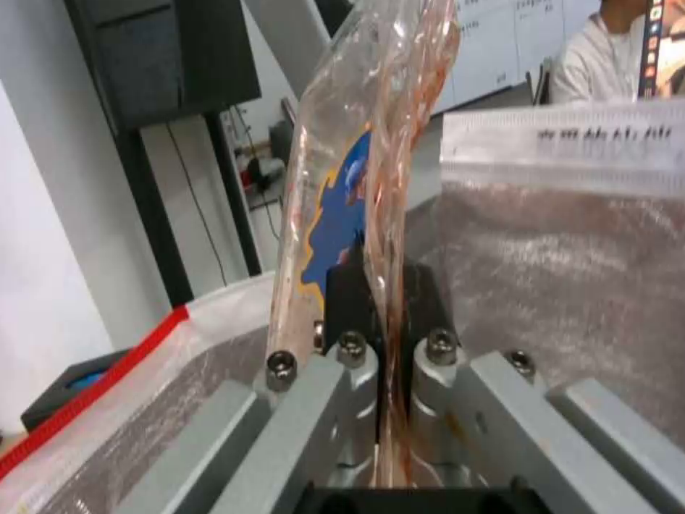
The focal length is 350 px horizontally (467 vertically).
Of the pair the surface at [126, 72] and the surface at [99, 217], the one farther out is the surface at [99, 217].
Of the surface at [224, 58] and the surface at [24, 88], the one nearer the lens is the surface at [24, 88].
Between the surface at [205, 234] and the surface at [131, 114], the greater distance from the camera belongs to the surface at [205, 234].
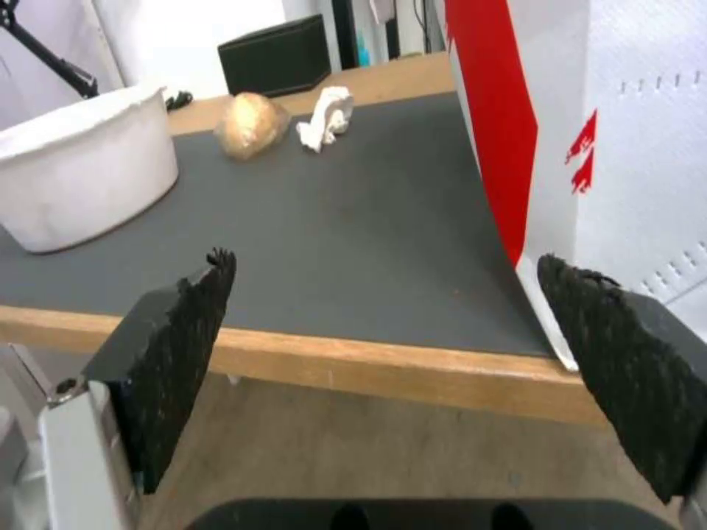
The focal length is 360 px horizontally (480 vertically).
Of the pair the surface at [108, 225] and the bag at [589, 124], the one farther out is the surface at [108, 225].
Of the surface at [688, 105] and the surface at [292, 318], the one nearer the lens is the surface at [688, 105].
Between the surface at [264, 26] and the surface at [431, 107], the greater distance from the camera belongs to the surface at [264, 26].
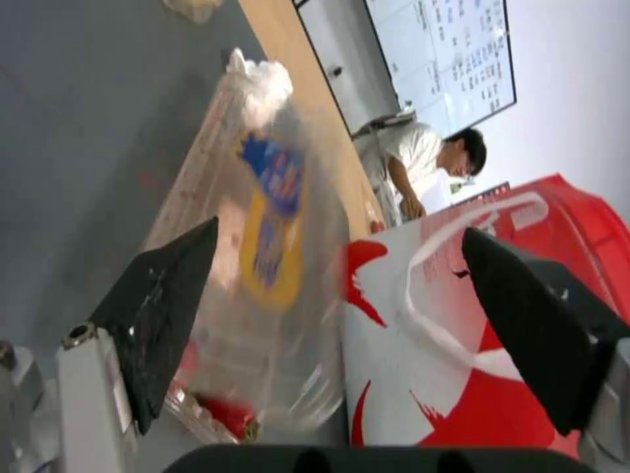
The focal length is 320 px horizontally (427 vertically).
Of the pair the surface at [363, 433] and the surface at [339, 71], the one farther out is the surface at [339, 71].
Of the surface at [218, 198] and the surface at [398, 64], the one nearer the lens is the surface at [218, 198].
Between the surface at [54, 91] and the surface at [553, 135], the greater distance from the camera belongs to the surface at [553, 135].
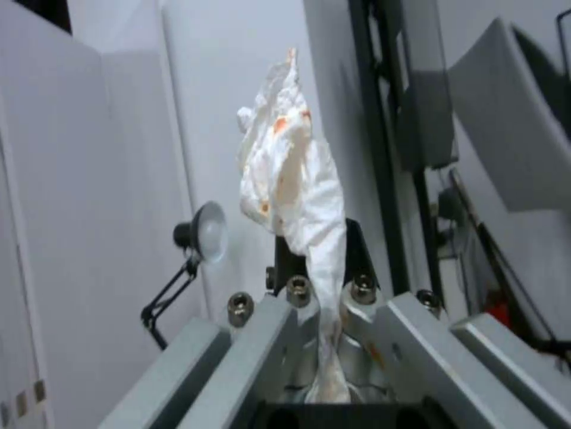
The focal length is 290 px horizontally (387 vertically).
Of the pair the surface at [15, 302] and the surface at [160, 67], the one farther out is the surface at [160, 67].
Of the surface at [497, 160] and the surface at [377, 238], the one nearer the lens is the surface at [377, 238].
